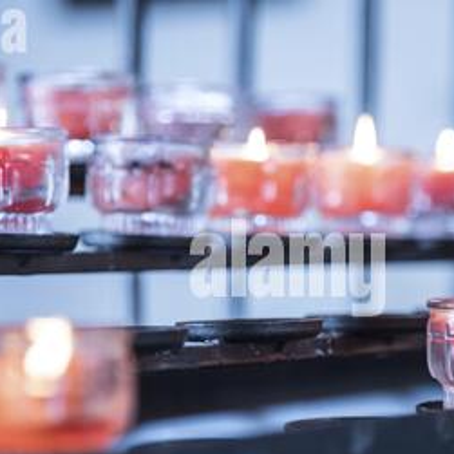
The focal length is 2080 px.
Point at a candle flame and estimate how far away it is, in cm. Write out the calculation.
Location: (47, 355)
Endpoints: (38, 397), (53, 319)
Apparent span = √((53 − 38)² + (397 − 319)²) = 79 px
Actual span ≈ 2.5 cm
Depth = focal length × actual span / apparent span = 2080 × 2.5 / 79 = 65.8 cm
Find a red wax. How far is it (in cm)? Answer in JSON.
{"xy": [17, 415], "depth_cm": 66.7}
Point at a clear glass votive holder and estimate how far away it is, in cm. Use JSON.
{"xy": [29, 389], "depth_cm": 66.5}
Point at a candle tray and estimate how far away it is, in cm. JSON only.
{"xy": [4, 241], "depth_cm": 89.0}
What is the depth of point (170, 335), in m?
0.852
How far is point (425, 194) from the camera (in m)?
1.239
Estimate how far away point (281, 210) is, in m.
1.107
